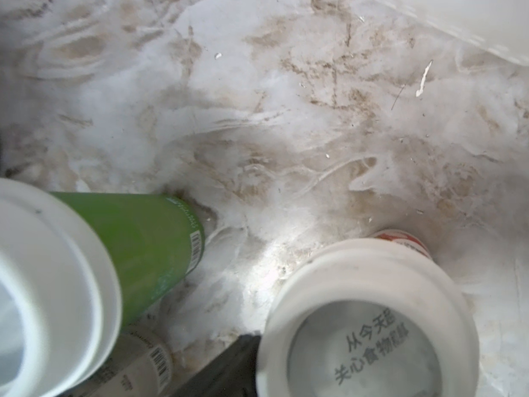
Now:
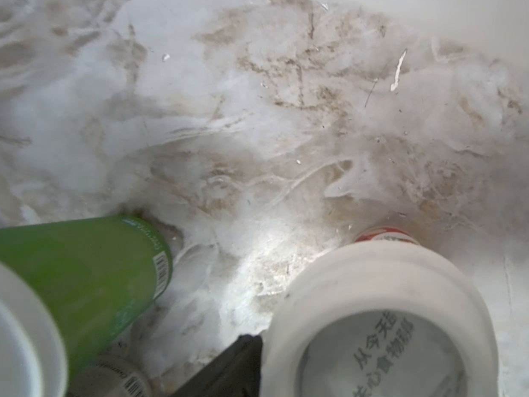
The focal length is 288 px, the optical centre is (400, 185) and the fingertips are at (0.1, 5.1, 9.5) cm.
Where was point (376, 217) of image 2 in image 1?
[396, 212]
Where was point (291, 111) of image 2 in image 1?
[325, 109]
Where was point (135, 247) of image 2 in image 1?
[176, 223]
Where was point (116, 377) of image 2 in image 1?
[144, 346]
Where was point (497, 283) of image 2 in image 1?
[506, 284]
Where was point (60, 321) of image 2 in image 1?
[119, 274]
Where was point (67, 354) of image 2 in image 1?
[122, 304]
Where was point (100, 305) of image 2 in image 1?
[146, 268]
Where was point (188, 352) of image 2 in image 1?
[211, 329]
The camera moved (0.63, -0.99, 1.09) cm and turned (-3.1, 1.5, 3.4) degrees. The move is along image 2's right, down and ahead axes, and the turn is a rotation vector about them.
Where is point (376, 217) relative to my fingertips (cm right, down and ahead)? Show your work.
Same point in image 1: (396, 212)
Lens distortion: small
With the camera's turn undone = (396, 212) rotated by (3.1, -1.5, -3.4) degrees = (390, 197)
Shift in y = 197 − 217 = -20 px
Pixels from centre = 197 − 185 = 12 px
Depth = (focal length × move down − pixels from centre × move ahead) / shift = (288 × (-0.99) − 12 × 1.09) / (-20) = (-285.12 − 13.08) / (-20) = -298.2 / (-20) = 14.9 cm
Right of the camera ≈ -1.2 cm
Down from the camera ≈ 1.5 cm
From the fingertips = (right, down, depth) − fingertips = (-1.2, 1.5, 14.9) − (0.1, 5.1, 9.5) = (-1.3, -3.6, 5.4) cm
Between the fingers? no
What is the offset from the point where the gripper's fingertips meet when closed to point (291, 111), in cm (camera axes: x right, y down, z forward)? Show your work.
Same point in image 1: (325, 109)
Lens distortion: small
With the camera's turn undone = (325, 109) rotated by (3.1, -1.5, -3.4) degrees = (311, 96)
Shift in x = 311 − 291 = 20 px
Pixels from centre = 311 − 400 = -89 px
Depth = (focal length × move right − pixels from centre × move ahead) / shift = (288 × 0.63 − (-89) × 1.09) / 20 = (181.44 − (-97.01)) / 20 = 278.45 / 20 = 13.9 cm
Right of the camera ≈ -5.2 cm
Down from the camera ≈ -3.3 cm
From the fingertips = (right, down, depth) − fingertips = (-5.2, -3.3, 13.9) − (0.1, 5.1, 9.5) = (-5.3, -8.4, 4.4) cm
Between the fingers? no
